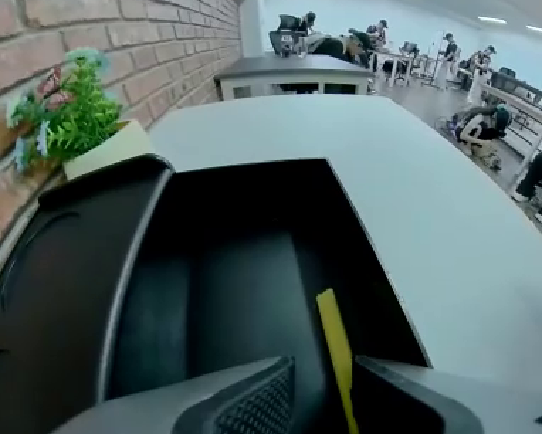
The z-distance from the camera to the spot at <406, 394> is 2 inches.
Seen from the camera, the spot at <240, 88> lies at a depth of 49 inches.
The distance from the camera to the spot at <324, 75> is 41 inches.
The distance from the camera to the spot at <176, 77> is 26 inches.
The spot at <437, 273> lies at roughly 5 inches from the camera.
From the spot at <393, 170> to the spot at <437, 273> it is 6 inches.
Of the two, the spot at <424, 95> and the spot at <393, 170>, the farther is the spot at <424, 95>.
